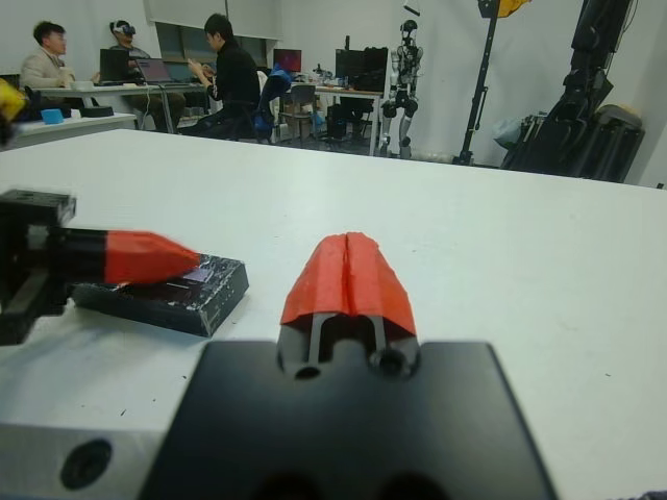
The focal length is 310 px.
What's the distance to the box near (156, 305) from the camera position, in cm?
20

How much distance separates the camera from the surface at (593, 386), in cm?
18

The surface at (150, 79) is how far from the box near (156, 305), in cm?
342

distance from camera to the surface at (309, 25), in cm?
370

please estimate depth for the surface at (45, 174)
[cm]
47

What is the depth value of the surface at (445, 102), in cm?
304

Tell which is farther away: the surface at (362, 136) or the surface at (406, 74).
surface at (362, 136)

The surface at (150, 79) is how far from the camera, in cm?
271

